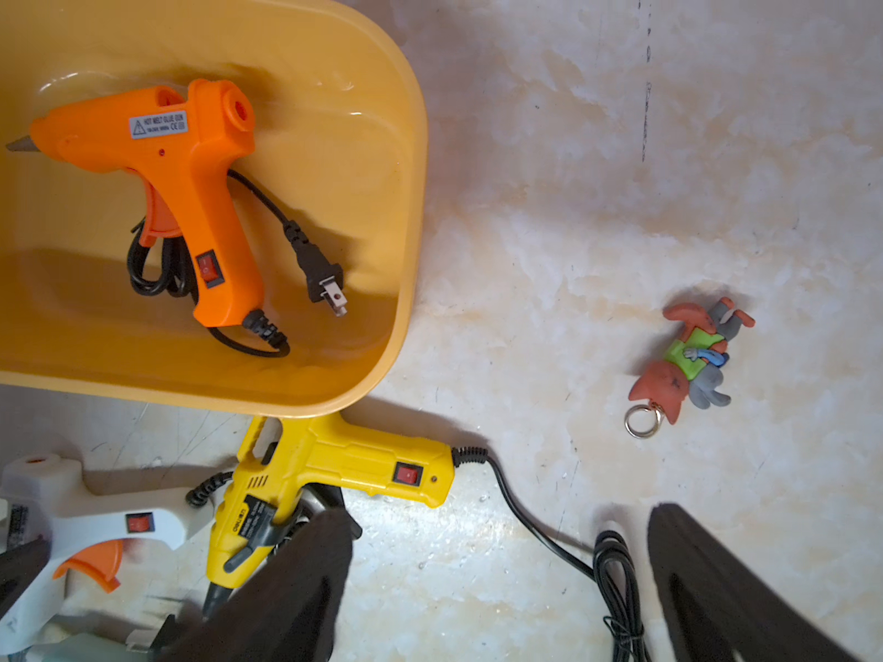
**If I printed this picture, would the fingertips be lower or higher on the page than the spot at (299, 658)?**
higher

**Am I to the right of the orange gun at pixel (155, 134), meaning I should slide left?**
yes

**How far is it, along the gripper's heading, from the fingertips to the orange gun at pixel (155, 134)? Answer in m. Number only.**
0.130

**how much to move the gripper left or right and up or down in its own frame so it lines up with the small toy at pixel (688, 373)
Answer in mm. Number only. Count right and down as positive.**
112, 32

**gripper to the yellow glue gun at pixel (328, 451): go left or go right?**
left

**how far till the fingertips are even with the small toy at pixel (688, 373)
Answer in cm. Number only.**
12.0

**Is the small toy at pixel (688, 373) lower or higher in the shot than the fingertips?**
higher

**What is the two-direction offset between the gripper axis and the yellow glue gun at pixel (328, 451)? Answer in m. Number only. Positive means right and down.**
-0.093, 0.061

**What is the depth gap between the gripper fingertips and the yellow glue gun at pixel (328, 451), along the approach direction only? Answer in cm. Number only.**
9.1

